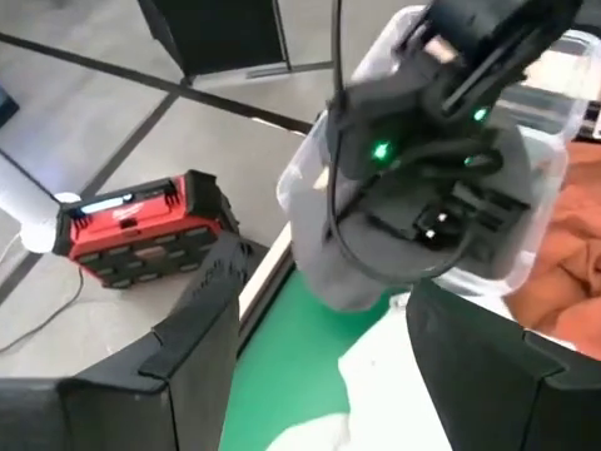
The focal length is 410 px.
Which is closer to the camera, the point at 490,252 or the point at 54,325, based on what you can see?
the point at 490,252

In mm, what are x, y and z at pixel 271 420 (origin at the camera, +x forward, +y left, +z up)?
(451, 34, -219)

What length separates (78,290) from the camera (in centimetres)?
153.2

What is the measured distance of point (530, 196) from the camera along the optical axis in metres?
0.385

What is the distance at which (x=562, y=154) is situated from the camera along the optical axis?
41.1 centimetres

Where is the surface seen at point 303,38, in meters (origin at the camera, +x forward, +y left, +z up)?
(2.078, -0.013, 0.958)

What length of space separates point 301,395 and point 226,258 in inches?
17.85

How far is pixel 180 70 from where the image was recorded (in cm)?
212.7

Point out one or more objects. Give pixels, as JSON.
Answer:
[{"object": "dark grey towel", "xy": [336, 257]}]

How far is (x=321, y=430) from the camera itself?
1.319ft

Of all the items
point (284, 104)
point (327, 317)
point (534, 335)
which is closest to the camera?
point (534, 335)

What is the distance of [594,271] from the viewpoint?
1.431 feet

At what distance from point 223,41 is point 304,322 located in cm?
165.6

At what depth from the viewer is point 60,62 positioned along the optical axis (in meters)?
2.366

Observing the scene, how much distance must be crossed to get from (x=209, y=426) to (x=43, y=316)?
174.1 centimetres

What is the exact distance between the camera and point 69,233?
3.974ft

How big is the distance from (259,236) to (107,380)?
149.9 cm

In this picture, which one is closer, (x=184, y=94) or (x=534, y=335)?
(x=534, y=335)
